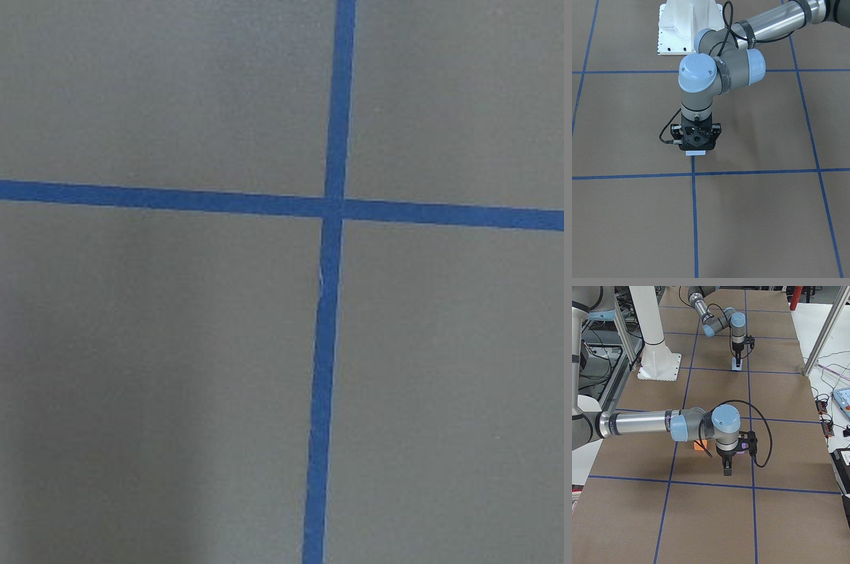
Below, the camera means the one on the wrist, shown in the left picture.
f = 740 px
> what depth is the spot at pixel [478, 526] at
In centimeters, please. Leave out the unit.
36.9
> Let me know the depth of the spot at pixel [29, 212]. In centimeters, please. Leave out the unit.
37.1
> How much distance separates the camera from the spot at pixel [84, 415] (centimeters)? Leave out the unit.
36.5
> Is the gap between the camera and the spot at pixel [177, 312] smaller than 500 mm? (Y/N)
Y
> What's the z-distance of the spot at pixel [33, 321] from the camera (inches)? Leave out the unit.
14.4
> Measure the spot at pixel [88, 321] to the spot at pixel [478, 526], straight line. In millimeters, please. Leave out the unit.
217
